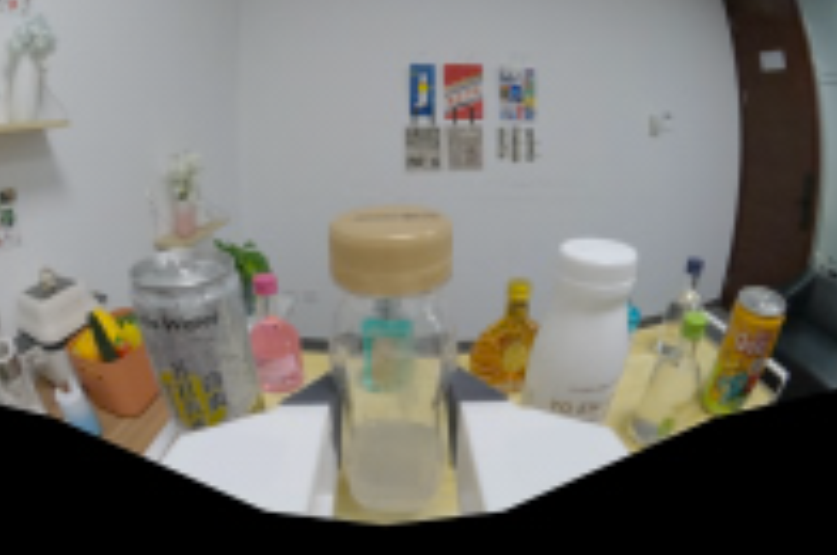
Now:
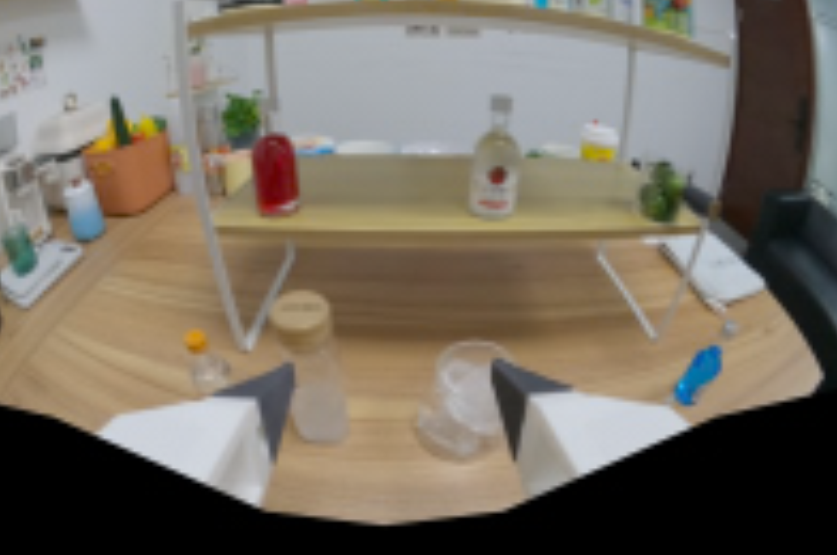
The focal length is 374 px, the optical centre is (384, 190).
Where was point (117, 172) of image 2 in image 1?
[106, 378]
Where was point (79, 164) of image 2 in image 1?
[65, 359]
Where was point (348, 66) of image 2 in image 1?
[346, 201]
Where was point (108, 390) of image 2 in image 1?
out of view
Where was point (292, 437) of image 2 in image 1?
out of view
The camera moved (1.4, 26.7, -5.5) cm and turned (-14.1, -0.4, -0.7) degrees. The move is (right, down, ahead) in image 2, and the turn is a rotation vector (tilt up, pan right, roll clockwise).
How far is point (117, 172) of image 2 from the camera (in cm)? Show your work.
In image 1: (106, 378)
Lens distortion: too large to triangulate
Depth by eye ≈ 61.3 cm
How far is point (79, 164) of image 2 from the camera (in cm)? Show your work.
In image 1: (65, 359)
Lens distortion: too large to triangulate
Depth by eye ≈ 60.3 cm
